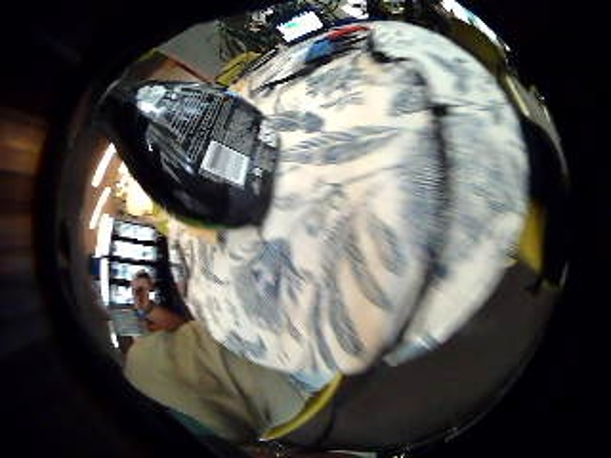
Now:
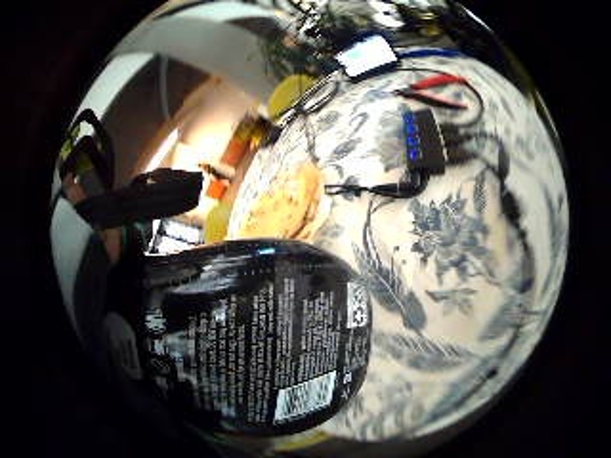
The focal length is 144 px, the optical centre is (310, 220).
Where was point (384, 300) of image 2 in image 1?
[287, 128]
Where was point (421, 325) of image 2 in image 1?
[320, 125]
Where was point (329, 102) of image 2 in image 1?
[269, 59]
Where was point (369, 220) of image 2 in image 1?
[279, 96]
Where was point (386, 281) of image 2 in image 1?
[288, 116]
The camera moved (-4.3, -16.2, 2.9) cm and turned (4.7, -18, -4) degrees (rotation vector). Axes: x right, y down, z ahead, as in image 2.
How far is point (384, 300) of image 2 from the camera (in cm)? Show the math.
Match in image 1: (287, 128)
Lens distortion: too large to triangulate
Depth by eye ≈ 11.3 cm
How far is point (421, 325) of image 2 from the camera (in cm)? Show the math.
Match in image 1: (320, 125)
Lens distortion: too large to triangulate
Depth by eye ≈ 8.2 cm
